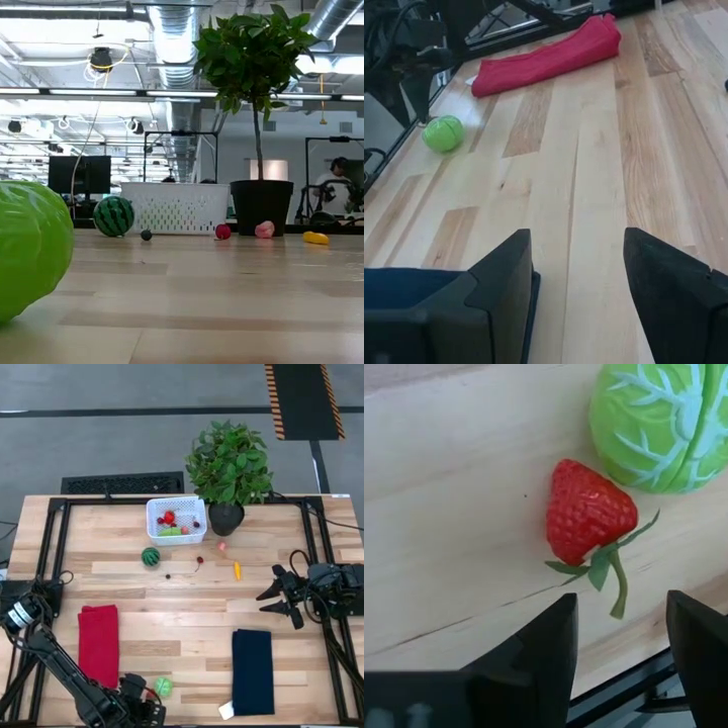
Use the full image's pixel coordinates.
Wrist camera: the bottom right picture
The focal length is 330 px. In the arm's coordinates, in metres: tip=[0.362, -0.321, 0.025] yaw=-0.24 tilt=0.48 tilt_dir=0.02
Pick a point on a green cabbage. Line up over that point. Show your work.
Green cabbage: at (672, 424)
Going straight down, the gripper lands at: (586, 583)
Error right in the picture ≈ 0.010 m
Error up in the picture ≈ 0.056 m
Picture right, in the arm's axes = (cos(yaw), sin(yaw)) = (cos(-0.24), sin(-0.24)) = (0.971, -0.238)
Picture up, in the arm's axes = (-sin(yaw), cos(yaw)) = (0.238, 0.971)
Move = error right * picture right + error up * picture up = 0.010 * (0.971, -0.238) + 0.056 * (0.238, 0.971) = (0.023, 0.052) m
New position = tip + move = (0.362, -0.321) + (0.023, 0.052) = (0.385, -0.269) m
Length of the move = sqrt(0.023^2 + 0.052^2) = 0.057 m
Already lined up (within 0.02 m)? 0.057 >= 0.02, so no
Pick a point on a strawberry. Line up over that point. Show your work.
Strawberry: at (581, 510)
Going straight down, the gripper lands at: (586, 583)
Error right in the picture ≈ -0.012 m
Error up in the picture ≈ 0.032 m
Picture right, in the arm's axes = (cos(yaw), sin(yaw)) = (cos(-0.24), sin(-0.24)) = (0.971, -0.238)
Picture up, in the arm's axes = (-sin(yaw), cos(yaw)) = (0.238, 0.971)
Move = error right * picture right + error up * picture up = -0.012 * (0.971, -0.238) + 0.032 * (0.238, 0.971) = (-0.004, 0.034) m
New position = tip + move = (0.362, -0.321) + (-0.004, 0.034) = (0.358, -0.287) m
Length of the move = sqrt((-0.004)^2 + 0.034^2) = 0.034 m
Already lined up (within 0.02 m)? 0.034 >= 0.02, so no
